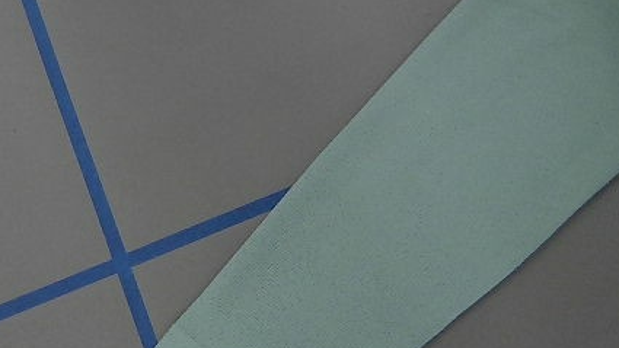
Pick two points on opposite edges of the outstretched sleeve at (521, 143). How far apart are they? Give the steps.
Actual size ≈ 15.1 cm
Edges: (414, 51), (588, 200)
Apparent size = √((588 − 414)² + (200 − 51)²) = 229 px
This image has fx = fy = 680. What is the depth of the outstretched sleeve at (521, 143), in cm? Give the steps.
Distance = focal length × actual size / apparent size = 680 × 15.1 / 229 = 44.8 cm
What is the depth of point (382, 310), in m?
0.442
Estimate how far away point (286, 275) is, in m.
0.449
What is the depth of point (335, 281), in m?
0.447
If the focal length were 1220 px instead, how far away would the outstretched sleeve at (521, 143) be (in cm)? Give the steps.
Distance = focal length × actual size / apparent size = 1220 × 15.1 / 229 = 80.4 cm
